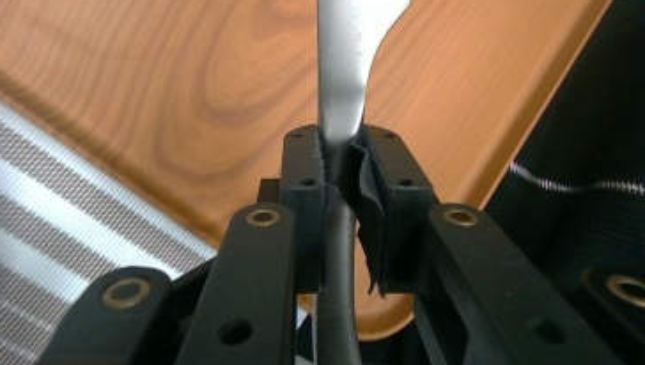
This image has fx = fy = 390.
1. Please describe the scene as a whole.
A black gripper with brass-coloured rings at its joints holds a silver knife upright in the frame, with torn dark padding visible on its jaws. Behind it lies a brown wood-grained tray with rounded edges. A grey and white striped woven surface is visible on the left, and dark fabric with a line of pale stitching is visible on the right.
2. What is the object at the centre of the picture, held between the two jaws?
A silver metal knife
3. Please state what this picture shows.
A black gripper holds a silver metal knife above a wood-grained tray.
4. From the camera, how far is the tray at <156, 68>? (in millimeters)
About 165 millimeters.
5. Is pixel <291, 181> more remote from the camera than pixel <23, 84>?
No.
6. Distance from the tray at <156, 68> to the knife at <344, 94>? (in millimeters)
They're about 108 millimeters apart.
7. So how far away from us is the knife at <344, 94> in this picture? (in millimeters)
Close to 96 millimeters.
